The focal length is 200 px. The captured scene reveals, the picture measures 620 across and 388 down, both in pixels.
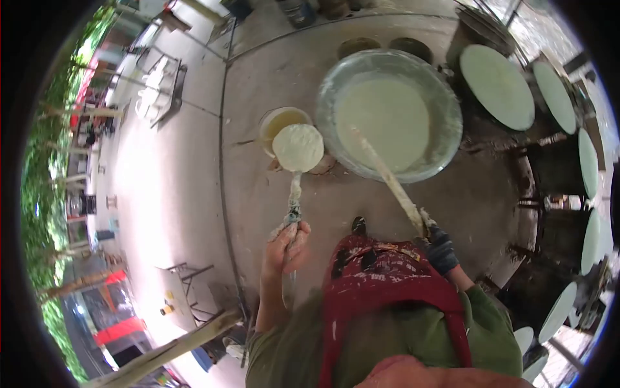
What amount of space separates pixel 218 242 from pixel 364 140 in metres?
1.703

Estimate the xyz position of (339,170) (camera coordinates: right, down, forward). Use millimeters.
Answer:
(108, -242, 1330)

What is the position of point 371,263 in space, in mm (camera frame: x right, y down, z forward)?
(118, 140, 470)

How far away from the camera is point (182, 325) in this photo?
119.7 cm

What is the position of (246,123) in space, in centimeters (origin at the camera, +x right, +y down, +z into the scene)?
(-67.7, -72.3, 154.0)

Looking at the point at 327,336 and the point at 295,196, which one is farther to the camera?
the point at 295,196

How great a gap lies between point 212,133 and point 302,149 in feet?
5.836

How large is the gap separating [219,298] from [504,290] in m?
2.580

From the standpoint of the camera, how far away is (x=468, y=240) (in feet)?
3.798

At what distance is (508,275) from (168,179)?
377.9 cm

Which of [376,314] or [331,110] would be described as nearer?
[376,314]

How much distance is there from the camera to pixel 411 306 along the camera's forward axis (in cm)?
24.3

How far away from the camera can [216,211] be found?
1661mm

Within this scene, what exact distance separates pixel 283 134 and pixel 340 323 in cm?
34.0

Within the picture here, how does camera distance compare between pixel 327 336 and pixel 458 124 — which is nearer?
pixel 327 336

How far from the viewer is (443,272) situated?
38.4 centimetres

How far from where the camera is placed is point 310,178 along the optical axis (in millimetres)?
1365

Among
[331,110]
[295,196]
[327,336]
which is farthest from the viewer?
[331,110]

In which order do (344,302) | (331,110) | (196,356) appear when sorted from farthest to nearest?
1. (196,356)
2. (331,110)
3. (344,302)

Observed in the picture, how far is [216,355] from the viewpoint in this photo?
4.556 feet

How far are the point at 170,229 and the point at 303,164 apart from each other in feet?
8.275

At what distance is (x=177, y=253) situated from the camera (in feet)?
6.365

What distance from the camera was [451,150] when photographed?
61.1cm
